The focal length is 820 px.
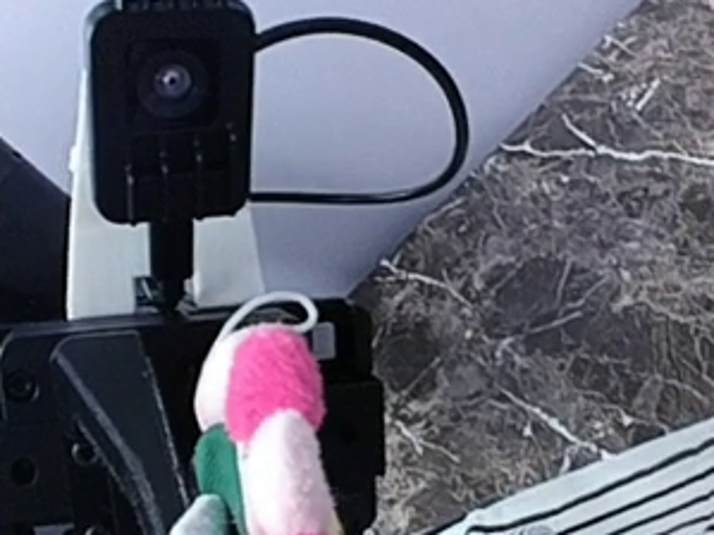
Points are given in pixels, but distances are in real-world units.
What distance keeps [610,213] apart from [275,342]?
1.718ft

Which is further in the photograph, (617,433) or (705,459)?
(617,433)

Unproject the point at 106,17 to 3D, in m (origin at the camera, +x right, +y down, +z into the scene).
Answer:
(-0.051, -0.052, 0.158)

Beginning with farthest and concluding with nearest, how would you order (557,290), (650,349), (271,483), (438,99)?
(438,99)
(557,290)
(650,349)
(271,483)

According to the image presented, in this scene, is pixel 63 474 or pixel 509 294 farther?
pixel 509 294

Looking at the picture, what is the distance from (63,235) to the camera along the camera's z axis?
25.2 cm

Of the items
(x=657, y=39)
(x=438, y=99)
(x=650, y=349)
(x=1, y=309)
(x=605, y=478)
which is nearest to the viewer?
(x=1, y=309)

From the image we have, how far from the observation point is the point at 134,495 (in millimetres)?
139

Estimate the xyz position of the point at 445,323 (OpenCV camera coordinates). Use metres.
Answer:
(0.070, 0.044, 0.647)

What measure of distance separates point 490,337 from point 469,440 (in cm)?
9.1

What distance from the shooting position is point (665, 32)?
2.355 feet

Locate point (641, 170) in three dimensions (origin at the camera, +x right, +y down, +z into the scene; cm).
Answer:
(22.0, -7.5, 60.6)

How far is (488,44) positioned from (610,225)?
28.7 centimetres

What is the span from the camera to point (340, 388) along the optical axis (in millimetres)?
201

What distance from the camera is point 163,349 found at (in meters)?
0.179

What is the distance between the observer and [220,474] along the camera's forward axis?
123mm

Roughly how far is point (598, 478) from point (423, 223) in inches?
15.09

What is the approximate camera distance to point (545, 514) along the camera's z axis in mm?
444

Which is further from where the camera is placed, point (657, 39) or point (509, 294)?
point (657, 39)

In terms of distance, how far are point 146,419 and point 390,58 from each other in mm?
654

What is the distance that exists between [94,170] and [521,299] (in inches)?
18.43

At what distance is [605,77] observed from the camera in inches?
28.93

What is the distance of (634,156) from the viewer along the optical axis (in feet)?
2.054
